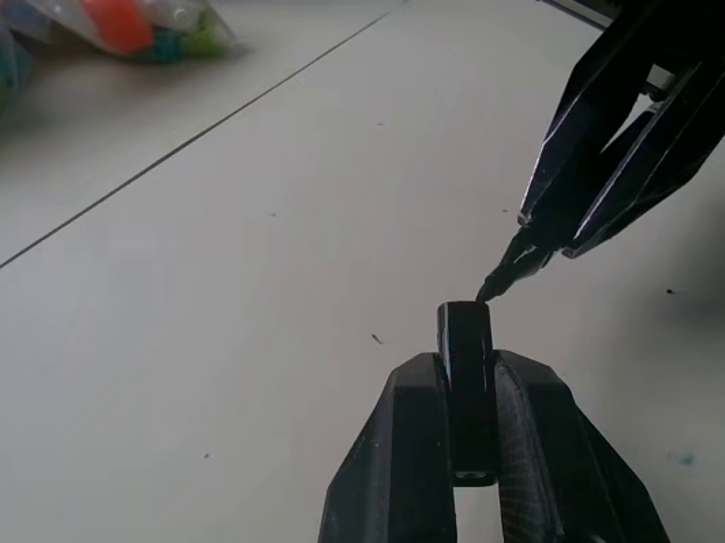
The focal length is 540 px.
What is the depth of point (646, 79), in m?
0.125
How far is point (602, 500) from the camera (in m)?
0.062
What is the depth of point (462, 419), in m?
0.089
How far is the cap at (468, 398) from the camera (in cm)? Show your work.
Physical span ≈ 3.3 cm
Edges: (461, 302), (476, 486)
Span in the image = sqrt((476 - 461)^2 + (486 - 302)^2) = 185 px
Depth = focal length * physical span / span in the image = 540 * 3.3 / 185 = 9.6 cm
